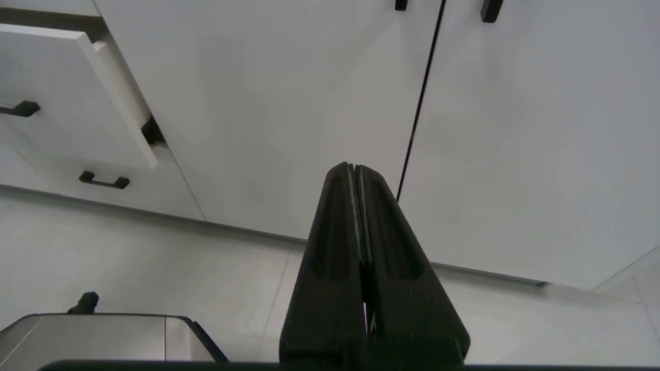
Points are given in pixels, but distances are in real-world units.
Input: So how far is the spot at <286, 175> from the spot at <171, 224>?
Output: 448 mm
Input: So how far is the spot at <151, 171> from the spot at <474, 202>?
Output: 579 mm
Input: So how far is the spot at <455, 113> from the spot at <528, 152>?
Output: 118 mm
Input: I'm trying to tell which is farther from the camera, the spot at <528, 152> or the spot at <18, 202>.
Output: The spot at <18, 202>
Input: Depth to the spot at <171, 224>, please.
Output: 855 mm
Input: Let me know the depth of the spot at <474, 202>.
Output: 542 mm
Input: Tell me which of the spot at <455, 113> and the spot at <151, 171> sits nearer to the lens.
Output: The spot at <455, 113>
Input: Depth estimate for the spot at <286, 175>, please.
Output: 569 mm
